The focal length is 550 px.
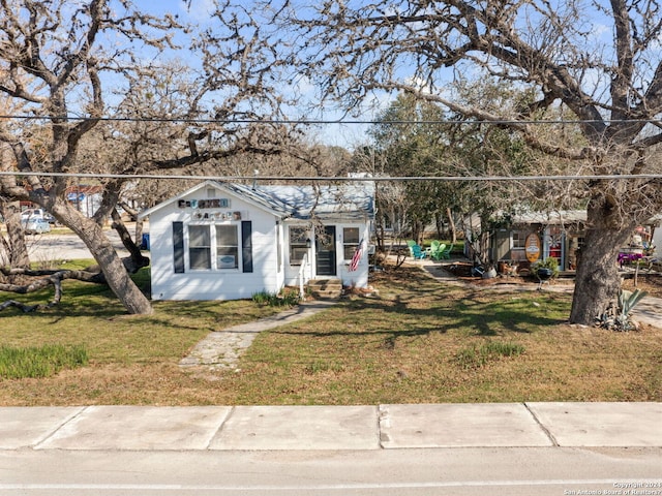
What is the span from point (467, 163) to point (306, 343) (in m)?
9.50

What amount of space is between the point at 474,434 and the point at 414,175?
16454 mm

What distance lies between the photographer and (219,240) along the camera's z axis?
696 inches

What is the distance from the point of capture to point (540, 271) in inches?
810

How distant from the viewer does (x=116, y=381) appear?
32.3 ft

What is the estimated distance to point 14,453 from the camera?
7004 mm

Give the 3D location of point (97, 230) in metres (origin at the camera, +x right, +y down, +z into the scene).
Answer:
(-6.15, -0.45, 14.54)

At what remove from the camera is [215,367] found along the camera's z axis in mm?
10641

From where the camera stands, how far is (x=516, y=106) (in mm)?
13953

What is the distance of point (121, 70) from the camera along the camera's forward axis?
12711 mm

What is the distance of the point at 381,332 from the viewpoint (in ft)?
42.9

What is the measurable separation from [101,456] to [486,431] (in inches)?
196

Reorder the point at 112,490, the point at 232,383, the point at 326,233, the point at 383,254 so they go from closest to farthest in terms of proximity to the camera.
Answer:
1. the point at 112,490
2. the point at 232,383
3. the point at 326,233
4. the point at 383,254

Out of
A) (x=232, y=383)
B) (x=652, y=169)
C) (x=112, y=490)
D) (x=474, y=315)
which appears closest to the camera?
(x=112, y=490)

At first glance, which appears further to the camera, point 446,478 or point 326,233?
point 326,233

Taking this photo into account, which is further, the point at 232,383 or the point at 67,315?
the point at 67,315

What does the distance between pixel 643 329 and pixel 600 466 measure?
25.1ft

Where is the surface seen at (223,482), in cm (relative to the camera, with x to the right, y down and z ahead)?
(-119, 261, 615)

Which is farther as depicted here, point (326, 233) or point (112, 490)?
point (326, 233)

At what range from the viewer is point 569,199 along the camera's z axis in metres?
11.1

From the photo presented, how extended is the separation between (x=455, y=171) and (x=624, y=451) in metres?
13.5

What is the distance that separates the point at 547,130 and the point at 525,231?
441 inches

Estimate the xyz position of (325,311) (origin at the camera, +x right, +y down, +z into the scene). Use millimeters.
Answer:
(-163, 1826, 15828)
